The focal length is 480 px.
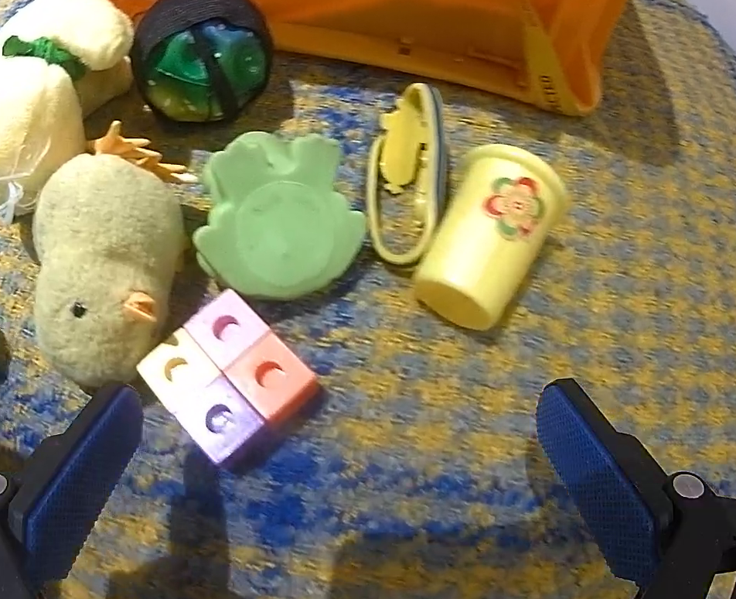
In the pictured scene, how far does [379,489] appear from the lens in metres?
0.135

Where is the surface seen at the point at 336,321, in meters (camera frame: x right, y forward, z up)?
(-0.010, 0.154, -0.007)

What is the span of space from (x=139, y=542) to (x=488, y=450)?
0.113 metres

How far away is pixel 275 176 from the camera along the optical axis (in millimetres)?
136

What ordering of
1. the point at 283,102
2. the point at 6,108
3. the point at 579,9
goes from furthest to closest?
1. the point at 283,102
2. the point at 579,9
3. the point at 6,108

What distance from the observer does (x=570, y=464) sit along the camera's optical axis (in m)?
0.093

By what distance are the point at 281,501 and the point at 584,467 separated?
3.39 inches

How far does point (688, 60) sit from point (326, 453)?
1.049 feet

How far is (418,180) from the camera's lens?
16.9 cm

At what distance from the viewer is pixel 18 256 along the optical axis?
15.4 cm

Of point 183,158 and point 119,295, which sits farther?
point 183,158

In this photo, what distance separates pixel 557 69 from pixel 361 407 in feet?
0.496

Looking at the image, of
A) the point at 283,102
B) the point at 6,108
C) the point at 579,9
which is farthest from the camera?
the point at 283,102

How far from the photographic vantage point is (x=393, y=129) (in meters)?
0.169

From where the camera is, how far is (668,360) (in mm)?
154

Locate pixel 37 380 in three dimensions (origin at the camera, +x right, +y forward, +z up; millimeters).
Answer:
(-117, 137, -33)

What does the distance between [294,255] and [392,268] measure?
38 millimetres

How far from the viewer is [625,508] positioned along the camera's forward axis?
7.0 cm

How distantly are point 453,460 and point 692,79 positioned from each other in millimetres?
273

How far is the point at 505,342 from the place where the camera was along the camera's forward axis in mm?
155

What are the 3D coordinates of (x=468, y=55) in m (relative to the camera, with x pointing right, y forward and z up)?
(0.049, 0.197, 0.113)

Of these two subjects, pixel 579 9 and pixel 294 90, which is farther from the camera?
pixel 294 90

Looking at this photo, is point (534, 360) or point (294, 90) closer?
point (534, 360)
